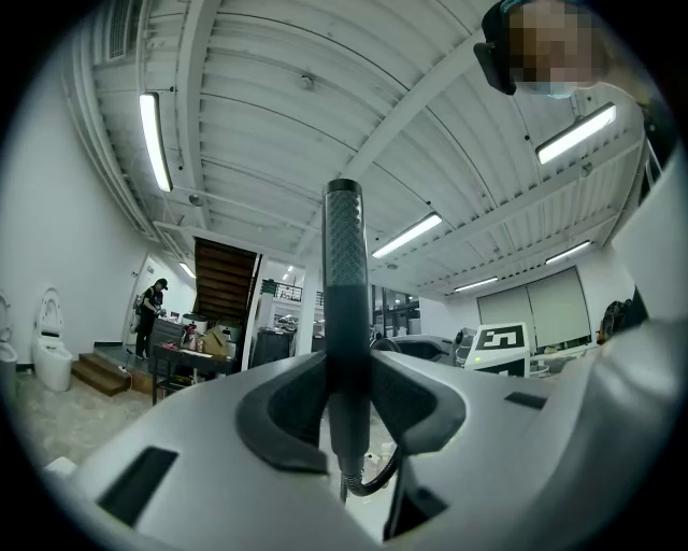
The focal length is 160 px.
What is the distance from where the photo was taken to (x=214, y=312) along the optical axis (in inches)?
130.59

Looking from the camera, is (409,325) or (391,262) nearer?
(391,262)

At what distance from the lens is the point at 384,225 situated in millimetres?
2294

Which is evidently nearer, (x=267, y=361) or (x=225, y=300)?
(x=267, y=361)

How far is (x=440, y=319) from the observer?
5.495m

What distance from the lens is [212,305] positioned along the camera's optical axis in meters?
3.296

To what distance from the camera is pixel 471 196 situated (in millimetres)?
1592

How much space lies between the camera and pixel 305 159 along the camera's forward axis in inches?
55.53

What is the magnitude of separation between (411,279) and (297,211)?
10.890ft

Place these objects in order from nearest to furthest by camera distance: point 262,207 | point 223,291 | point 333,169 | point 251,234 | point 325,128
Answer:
point 325,128 < point 333,169 < point 262,207 < point 251,234 < point 223,291

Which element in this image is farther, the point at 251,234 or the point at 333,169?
the point at 251,234

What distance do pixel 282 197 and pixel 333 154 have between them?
873 mm

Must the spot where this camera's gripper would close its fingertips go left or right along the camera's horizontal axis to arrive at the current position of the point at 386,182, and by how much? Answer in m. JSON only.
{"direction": "right", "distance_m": 0.456}

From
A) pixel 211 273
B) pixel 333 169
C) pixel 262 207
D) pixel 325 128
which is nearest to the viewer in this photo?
pixel 325 128

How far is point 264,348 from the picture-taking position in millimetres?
2356

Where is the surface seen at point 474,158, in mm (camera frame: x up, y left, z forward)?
(1170, -1311, 1157)

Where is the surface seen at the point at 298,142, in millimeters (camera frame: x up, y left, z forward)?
(1230, 427, 1233)

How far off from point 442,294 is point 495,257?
2.893m

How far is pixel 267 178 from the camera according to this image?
5.203 feet

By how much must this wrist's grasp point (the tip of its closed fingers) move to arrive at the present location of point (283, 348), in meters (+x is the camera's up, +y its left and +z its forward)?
(-1.179, 1.031, 2.383)

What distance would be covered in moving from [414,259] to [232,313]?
431.6cm

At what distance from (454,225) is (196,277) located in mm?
4954

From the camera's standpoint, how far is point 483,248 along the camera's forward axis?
256.1 centimetres

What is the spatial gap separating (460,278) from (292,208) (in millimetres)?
4337

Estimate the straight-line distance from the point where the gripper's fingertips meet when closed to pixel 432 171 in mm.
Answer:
1951

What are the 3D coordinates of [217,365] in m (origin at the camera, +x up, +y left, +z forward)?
(-1.037, 1.446, 1.432)

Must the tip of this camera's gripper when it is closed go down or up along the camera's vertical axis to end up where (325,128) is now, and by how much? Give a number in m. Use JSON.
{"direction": "up", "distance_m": 1.318}
